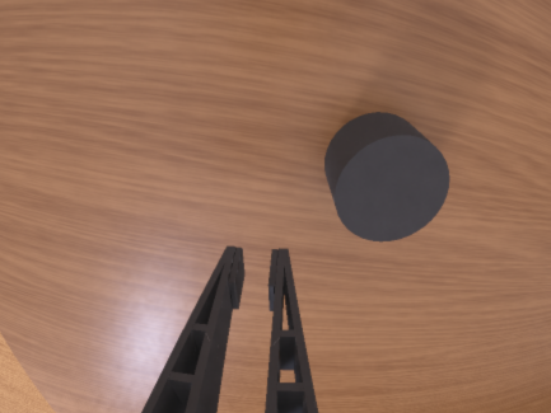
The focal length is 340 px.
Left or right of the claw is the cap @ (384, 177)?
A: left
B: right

B

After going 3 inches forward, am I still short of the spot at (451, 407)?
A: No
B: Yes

A

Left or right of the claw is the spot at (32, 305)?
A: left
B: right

A

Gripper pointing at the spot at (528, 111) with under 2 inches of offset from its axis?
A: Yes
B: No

B

